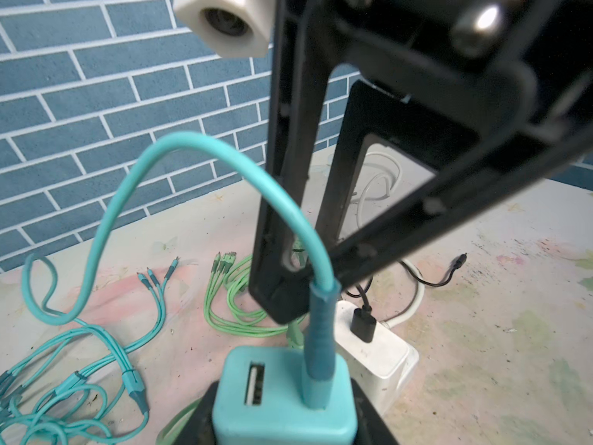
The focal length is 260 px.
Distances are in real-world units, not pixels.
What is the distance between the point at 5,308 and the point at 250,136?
18.89 inches

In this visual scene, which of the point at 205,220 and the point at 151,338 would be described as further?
the point at 205,220

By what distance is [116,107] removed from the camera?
0.424 meters

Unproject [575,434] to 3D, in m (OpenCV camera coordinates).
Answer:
(0.200, 0.142, 0.190)

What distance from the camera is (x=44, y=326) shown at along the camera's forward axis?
30.0 cm

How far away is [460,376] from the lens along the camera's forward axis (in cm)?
22.5

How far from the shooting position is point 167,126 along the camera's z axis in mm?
478

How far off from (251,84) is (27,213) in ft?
1.471

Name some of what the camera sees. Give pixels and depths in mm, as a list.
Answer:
- teal charger block [272, 404]: 70 mm

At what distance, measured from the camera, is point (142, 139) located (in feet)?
1.518

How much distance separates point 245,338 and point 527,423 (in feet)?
0.789

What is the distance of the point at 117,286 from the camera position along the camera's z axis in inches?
13.53

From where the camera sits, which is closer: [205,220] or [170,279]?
[170,279]

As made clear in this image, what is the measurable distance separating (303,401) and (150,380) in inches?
9.48

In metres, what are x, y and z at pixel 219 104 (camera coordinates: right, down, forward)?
(-0.154, -0.213, 0.514)

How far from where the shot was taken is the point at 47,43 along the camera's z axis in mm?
355

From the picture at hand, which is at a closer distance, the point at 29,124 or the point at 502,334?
the point at 502,334

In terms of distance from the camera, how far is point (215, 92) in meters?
0.502
